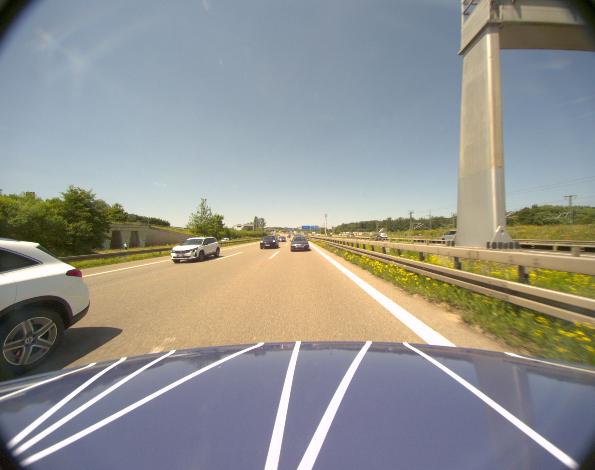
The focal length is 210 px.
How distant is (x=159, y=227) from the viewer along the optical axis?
62.5 m

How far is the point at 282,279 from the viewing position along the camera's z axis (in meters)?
7.96

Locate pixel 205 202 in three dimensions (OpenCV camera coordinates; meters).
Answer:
(-19.95, -7.52, 44.92)

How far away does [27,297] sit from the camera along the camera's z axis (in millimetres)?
2535

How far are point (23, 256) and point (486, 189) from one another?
874cm

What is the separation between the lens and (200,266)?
12065mm

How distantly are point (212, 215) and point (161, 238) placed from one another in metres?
27.3

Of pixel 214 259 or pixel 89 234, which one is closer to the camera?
pixel 214 259

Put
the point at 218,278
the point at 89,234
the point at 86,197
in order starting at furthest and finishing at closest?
the point at 86,197, the point at 89,234, the point at 218,278

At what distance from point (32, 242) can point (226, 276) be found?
24.0 meters

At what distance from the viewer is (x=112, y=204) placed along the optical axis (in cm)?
4405

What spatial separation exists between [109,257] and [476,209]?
19.7 metres

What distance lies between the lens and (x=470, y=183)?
567cm

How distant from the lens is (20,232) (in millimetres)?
16818

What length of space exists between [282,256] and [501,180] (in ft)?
43.6

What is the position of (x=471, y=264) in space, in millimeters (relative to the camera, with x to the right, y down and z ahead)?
(3208, 505, 3880)

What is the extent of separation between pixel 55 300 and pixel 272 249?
2200cm

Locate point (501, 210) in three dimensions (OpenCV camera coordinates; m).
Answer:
(4.88, -0.65, 5.02)

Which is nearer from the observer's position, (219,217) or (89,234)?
(89,234)

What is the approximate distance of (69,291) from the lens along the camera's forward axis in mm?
2981

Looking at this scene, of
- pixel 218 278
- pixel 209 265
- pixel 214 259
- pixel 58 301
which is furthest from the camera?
pixel 214 259

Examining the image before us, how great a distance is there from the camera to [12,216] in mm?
16310

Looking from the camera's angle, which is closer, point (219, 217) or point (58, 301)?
point (58, 301)
